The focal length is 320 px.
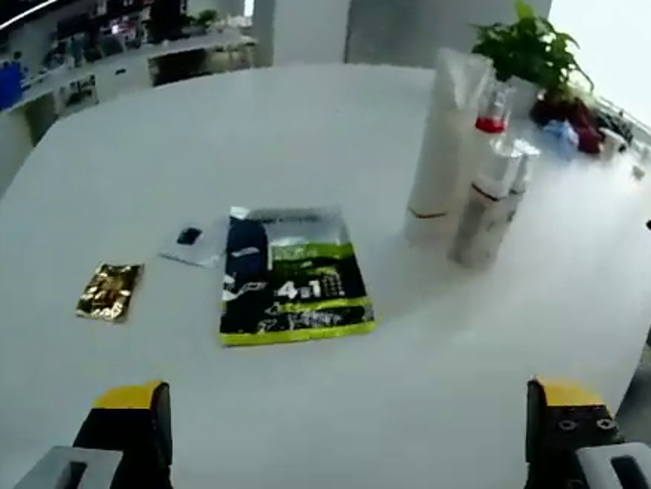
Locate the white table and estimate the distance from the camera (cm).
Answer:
(324, 464), 15.5 cm

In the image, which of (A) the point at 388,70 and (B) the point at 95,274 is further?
(A) the point at 388,70

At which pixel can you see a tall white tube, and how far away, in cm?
(440, 138), 23.2 cm

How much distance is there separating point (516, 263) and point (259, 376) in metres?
0.276

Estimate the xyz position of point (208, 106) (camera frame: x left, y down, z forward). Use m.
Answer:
(0.255, -0.299, 0.603)

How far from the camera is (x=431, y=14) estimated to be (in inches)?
82.91

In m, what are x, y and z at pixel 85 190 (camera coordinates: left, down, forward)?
(0.351, -0.079, 0.355)

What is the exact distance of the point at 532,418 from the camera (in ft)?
0.227

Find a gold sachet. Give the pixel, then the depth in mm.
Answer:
(109, 290), 236 mm

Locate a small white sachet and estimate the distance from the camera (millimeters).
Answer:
(190, 240), 291 millimeters

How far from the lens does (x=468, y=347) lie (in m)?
0.219

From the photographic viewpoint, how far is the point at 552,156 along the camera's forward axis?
566 millimetres

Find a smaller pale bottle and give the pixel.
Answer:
(482, 205)

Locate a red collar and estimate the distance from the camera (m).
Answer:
[485,122], 0.245 m

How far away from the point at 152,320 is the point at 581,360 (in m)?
0.376

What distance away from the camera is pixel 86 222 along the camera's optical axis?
30.5 centimetres

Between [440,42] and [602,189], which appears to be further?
[440,42]

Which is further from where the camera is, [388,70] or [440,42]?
[440,42]

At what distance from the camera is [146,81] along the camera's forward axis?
168.4 cm

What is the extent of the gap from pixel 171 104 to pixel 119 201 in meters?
0.416

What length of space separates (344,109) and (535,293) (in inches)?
19.91

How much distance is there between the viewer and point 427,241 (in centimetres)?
30.6

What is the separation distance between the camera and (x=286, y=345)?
21.7cm
